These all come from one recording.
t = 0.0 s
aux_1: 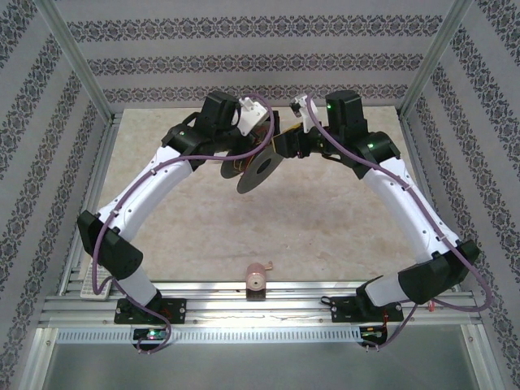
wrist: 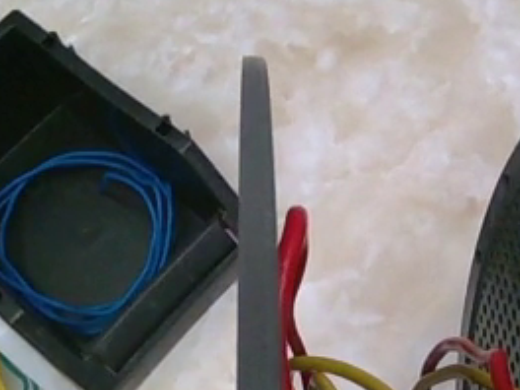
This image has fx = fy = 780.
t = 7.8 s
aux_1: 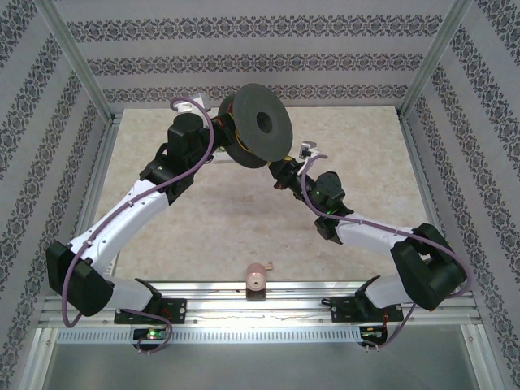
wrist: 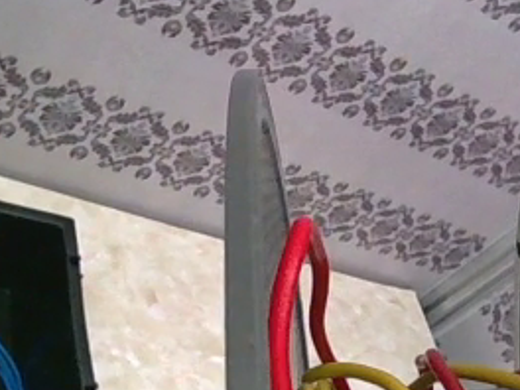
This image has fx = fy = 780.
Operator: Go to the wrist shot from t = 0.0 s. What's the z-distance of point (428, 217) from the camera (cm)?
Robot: 42.8 cm
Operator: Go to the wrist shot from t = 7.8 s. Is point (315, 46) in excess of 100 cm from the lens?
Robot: no
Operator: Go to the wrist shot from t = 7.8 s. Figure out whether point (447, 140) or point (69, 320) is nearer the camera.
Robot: point (69, 320)
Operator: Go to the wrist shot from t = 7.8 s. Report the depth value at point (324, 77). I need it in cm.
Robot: 60.6 cm
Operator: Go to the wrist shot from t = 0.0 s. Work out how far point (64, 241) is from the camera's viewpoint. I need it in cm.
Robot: 44.5 cm
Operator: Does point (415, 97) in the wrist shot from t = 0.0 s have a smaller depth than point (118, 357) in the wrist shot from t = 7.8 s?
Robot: yes
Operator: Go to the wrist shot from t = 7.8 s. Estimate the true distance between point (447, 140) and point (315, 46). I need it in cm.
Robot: 18.6 cm
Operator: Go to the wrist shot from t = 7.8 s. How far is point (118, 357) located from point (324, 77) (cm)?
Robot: 26.2 cm
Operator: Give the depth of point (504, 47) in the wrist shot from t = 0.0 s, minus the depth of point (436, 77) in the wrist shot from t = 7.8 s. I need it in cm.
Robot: -16.5 cm
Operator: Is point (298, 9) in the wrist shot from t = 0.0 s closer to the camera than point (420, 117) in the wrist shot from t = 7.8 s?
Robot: yes
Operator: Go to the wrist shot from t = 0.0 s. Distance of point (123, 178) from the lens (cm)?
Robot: 43.4 cm
